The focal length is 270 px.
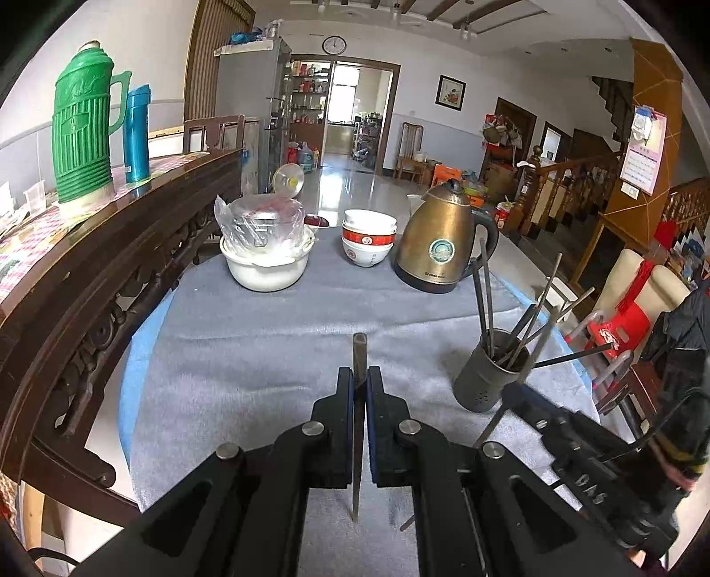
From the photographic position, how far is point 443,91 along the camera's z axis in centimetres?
320.8

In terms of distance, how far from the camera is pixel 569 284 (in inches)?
68.91

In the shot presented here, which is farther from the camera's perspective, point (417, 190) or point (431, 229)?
point (417, 190)

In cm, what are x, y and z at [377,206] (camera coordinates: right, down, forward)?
(25.0, -105.6, 276.1)

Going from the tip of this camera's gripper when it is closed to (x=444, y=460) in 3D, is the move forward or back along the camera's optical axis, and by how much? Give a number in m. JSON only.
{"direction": "back", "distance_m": 0.067}

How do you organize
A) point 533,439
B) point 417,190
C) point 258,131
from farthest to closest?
point 417,190 → point 258,131 → point 533,439

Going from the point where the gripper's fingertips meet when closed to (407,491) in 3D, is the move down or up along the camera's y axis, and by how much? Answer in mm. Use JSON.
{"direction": "down", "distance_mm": 174}

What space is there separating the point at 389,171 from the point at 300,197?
2.136 meters

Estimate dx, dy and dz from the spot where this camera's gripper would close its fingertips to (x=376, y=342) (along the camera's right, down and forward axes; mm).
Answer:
(36, 25, 296)

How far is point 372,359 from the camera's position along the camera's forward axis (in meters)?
0.398

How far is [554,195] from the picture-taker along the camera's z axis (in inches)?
90.14

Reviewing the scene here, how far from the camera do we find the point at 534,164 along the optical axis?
7.144 ft

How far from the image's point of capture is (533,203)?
2.386 m

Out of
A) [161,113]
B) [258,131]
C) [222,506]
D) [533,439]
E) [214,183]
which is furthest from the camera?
[258,131]

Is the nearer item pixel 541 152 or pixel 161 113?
pixel 161 113

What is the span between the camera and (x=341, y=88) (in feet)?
11.217

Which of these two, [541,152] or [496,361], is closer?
[496,361]

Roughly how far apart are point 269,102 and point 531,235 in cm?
312.9

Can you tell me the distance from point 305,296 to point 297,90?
4.428 m

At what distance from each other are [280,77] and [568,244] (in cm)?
358.8

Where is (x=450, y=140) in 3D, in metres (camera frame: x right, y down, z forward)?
(1.607, -2.745, 3.738)

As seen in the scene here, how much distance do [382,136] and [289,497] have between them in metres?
4.675

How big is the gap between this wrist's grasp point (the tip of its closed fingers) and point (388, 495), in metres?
0.213

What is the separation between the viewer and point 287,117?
3055mm

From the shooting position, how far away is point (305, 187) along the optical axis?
9.917 feet

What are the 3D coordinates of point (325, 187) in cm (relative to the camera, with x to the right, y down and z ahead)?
(-34.8, -143.2, 309.5)

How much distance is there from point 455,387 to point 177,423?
1.258ft
